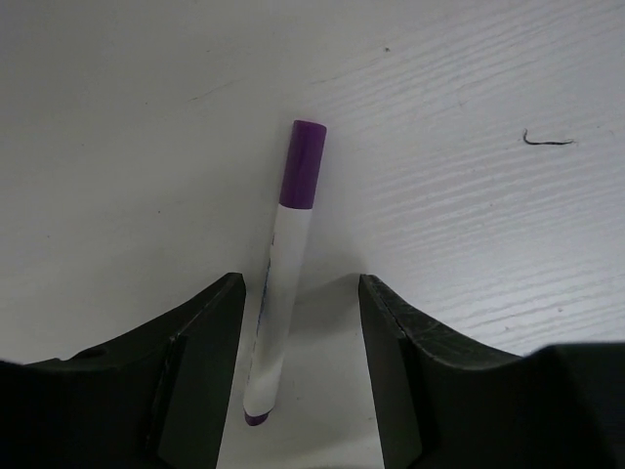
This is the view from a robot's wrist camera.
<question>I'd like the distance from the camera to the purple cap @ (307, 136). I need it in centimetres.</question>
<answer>13.1 cm.</answer>
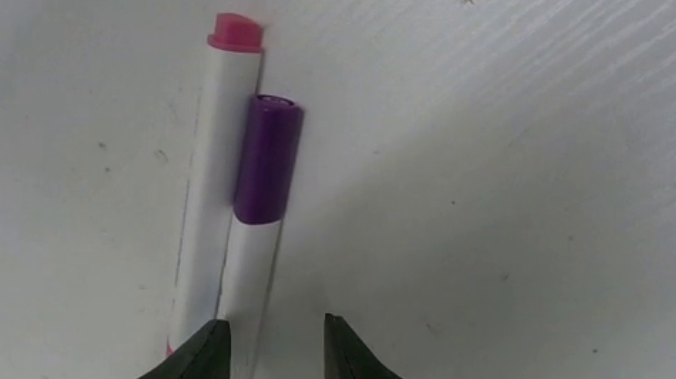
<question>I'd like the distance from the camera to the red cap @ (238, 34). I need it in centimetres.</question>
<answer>13.3 cm.</answer>
